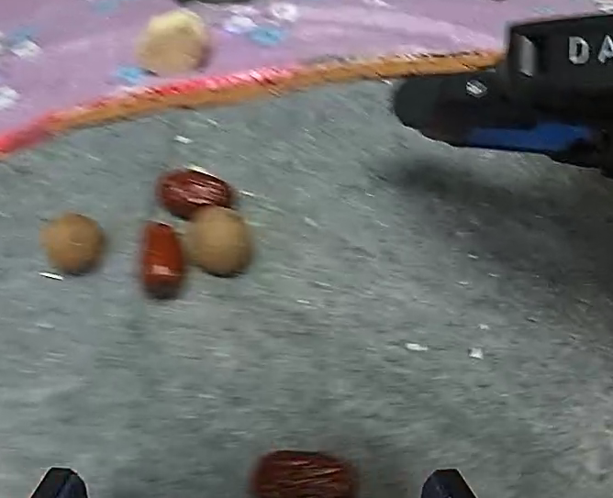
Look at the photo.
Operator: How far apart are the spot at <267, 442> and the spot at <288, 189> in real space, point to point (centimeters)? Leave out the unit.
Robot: 11.2
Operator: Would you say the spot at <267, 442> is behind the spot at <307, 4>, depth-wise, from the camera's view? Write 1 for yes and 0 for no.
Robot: 0
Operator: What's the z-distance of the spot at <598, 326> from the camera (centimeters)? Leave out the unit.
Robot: 18.9
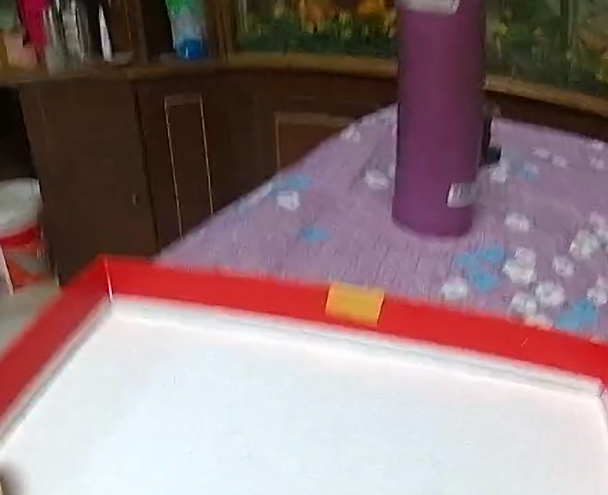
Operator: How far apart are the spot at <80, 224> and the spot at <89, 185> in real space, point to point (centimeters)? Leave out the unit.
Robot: 15.0
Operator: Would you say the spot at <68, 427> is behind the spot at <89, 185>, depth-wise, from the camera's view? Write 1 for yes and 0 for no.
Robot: 0
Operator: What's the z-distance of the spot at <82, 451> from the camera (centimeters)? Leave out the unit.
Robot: 18.8
